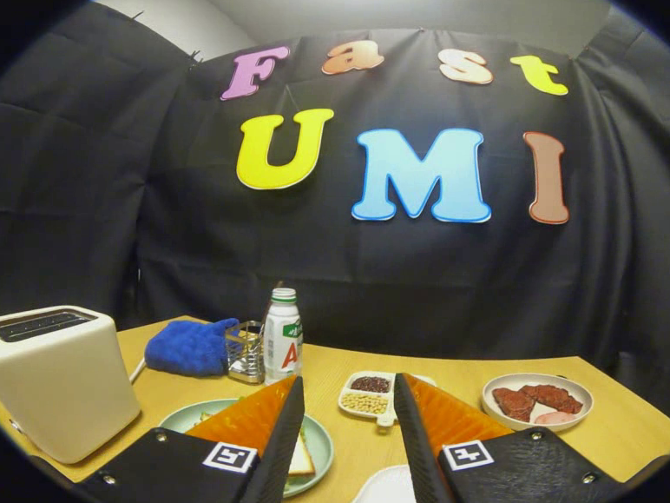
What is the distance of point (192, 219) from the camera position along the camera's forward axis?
882mm

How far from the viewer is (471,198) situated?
2.100 feet

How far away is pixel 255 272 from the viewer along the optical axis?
80.6 cm

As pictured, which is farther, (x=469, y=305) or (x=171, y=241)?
(x=171, y=241)

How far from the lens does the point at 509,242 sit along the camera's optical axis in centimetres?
61.2

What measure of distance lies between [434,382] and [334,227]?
19.34 inches

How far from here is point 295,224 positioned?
2.548 feet

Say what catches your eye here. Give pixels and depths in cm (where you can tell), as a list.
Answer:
- white bottle [282, 334]: 40.4 cm
- blue mitt [190, 347]: 44.7 cm
- cream toaster [54, 380]
- metal holder [245, 352]: 45.2 cm
- pale green plate [320, 446]: 25.1 cm

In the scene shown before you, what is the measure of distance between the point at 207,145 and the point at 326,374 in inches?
36.54

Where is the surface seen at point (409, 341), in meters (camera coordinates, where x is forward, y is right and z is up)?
(0.671, 0.187, -0.262)

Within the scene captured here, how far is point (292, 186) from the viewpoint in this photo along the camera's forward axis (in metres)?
0.787

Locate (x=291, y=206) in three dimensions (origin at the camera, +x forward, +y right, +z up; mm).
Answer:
(784, -123, 146)

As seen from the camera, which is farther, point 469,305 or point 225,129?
point 225,129

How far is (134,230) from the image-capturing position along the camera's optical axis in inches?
37.32

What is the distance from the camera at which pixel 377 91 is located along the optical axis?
74.3cm

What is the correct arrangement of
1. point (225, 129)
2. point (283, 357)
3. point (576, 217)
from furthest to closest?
point (225, 129)
point (576, 217)
point (283, 357)

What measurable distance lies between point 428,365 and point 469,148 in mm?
628

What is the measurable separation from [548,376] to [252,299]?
2.557ft
